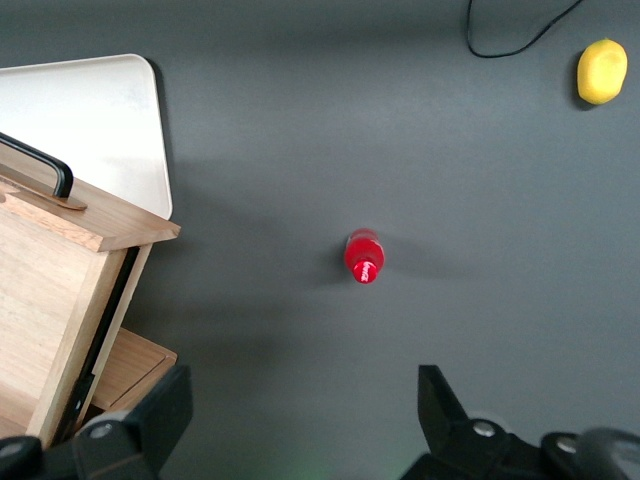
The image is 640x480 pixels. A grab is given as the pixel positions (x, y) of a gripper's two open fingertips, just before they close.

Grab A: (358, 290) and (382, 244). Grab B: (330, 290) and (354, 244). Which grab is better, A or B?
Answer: A

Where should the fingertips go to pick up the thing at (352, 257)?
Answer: [[342, 267], [387, 257]]

